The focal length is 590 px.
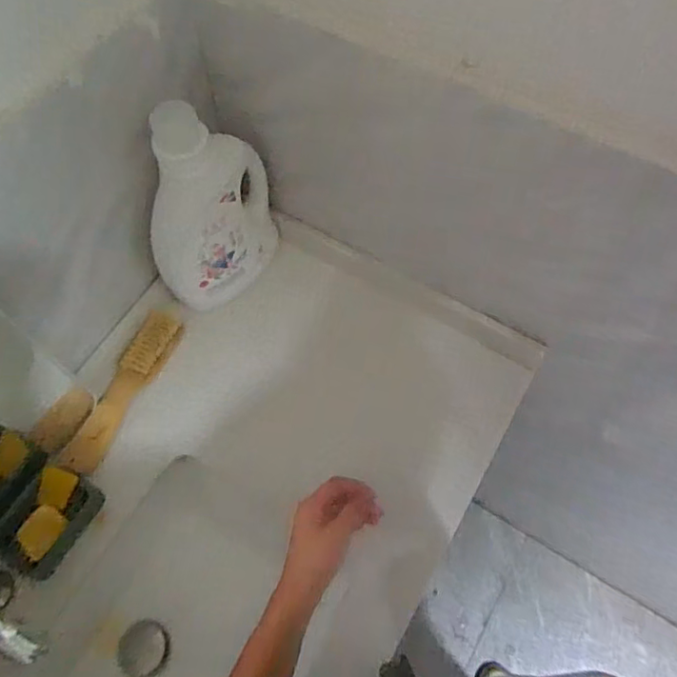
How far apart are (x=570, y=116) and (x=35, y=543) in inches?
27.66

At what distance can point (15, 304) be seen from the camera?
0.607 meters

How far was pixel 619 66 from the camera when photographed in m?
0.440

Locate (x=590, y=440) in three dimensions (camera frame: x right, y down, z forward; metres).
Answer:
(0.555, 0.223, 1.322)

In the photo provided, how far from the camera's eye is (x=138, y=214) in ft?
2.262

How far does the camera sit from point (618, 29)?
0.424m

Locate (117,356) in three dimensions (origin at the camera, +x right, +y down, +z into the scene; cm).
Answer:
(-29.0, 2.3, 76.7)

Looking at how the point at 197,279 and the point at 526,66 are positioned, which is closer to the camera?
the point at 526,66

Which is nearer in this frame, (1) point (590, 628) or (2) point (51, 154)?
(2) point (51, 154)

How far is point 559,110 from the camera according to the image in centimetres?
48.8

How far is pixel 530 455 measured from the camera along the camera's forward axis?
4.546 ft

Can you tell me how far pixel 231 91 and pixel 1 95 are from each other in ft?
0.831

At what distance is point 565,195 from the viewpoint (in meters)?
0.564

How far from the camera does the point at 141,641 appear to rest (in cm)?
77.5

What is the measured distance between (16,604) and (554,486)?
111.7 cm

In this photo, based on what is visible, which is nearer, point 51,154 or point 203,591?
point 51,154

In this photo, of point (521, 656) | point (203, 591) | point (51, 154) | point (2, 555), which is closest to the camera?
point (51, 154)

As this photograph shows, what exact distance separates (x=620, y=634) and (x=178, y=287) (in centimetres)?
120.2

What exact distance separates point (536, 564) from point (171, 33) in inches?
51.09

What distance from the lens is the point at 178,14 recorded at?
58.0 cm

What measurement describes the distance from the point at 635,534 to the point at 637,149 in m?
1.072

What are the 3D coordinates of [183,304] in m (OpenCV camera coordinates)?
(-0.211, -0.047, 0.796)

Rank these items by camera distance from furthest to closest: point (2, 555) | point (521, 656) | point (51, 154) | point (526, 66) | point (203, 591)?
point (521, 656), point (203, 591), point (2, 555), point (51, 154), point (526, 66)
